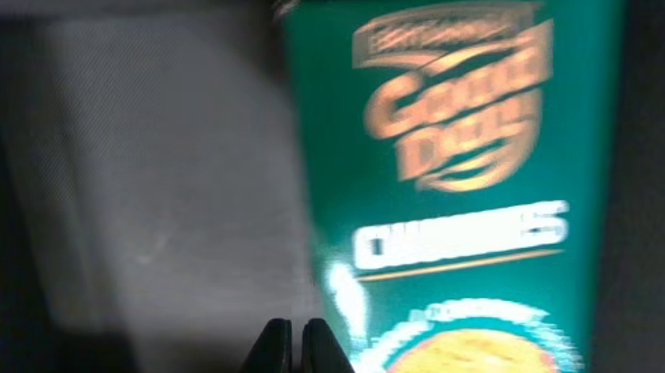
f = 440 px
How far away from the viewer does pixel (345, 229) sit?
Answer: Maybe 0.116 m.
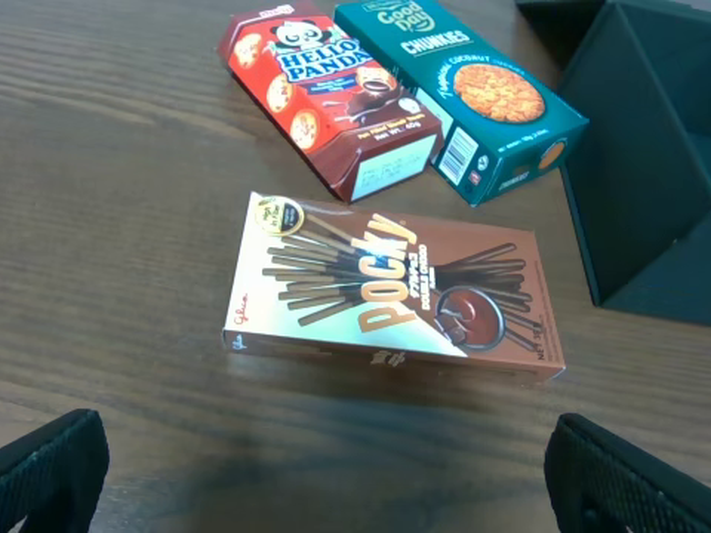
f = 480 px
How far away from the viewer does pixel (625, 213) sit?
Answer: Maybe 0.253 m.
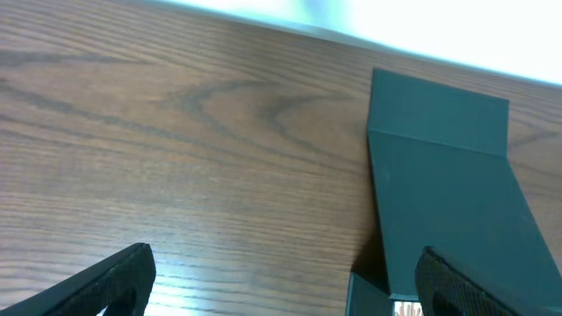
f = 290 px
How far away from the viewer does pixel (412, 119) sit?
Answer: Maybe 0.350 m.
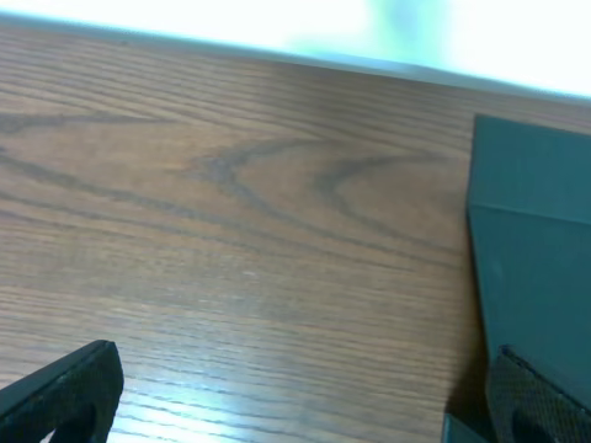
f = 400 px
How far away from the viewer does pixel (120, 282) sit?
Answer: Maybe 0.306 m.
